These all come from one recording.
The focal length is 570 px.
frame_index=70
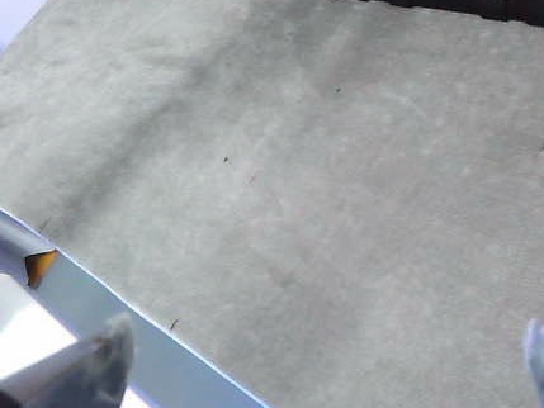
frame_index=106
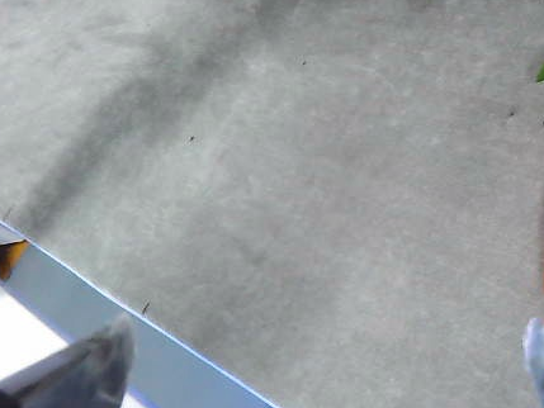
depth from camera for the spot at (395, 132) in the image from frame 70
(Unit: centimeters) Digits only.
45.7

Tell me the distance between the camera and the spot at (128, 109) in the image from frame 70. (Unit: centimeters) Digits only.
64.2

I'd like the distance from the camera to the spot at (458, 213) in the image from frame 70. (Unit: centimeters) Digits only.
39.4

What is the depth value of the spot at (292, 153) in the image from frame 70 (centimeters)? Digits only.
50.0

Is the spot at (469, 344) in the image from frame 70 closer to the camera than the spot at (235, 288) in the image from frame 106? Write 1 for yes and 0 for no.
1

